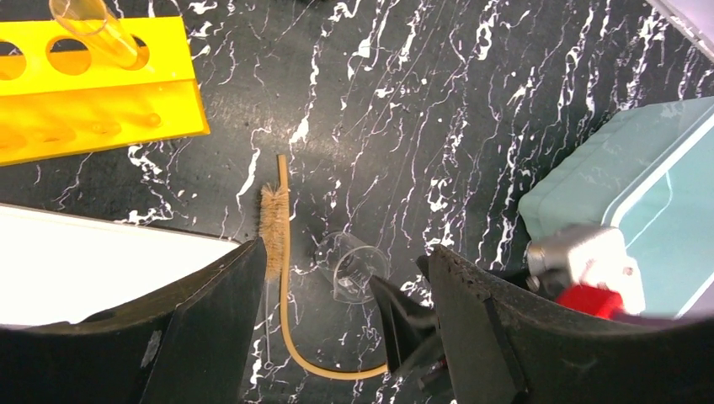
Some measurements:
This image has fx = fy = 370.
[INFO] claw tip to the amber rubber hose @ (318, 370) distance (cm): 32.5
